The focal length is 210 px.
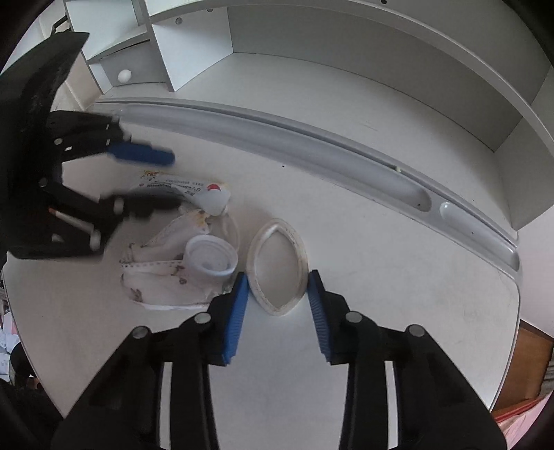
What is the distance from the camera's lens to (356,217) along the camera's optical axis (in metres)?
0.145

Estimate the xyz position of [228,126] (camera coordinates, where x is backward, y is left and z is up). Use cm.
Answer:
(-18.4, 4.8, 9.7)

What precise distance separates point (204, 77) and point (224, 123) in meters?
0.129

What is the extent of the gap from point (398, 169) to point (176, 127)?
22.4 cm

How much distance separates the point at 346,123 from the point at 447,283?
0.564ft

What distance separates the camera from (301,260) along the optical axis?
0.430 feet

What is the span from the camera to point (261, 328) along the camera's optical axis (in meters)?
0.117

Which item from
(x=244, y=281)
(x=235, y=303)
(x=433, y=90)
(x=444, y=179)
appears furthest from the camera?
(x=433, y=90)

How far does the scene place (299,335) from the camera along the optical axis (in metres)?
0.116

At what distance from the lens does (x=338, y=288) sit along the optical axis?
12.7 cm

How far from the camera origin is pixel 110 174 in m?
0.167

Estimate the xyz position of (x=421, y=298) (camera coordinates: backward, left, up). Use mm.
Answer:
(-121, -102, -51)

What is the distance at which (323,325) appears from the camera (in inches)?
3.24

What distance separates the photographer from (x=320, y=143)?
17.3cm

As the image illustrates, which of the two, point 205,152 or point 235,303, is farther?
point 205,152

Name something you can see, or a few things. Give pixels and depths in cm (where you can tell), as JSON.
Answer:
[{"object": "long pen groove", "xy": [312, 149], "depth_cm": 17.1}, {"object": "white worktop", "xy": [381, 277], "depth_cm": 12.8}, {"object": "patterned face mask", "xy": [163, 280], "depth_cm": 11.2}, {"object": "white bottle cap", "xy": [211, 256], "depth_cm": 11.8}, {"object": "round drawer knob", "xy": [125, 75]}, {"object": "white plastic ring", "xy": [277, 305]}]

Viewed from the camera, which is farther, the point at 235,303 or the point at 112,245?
the point at 112,245

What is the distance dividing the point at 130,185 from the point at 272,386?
197mm
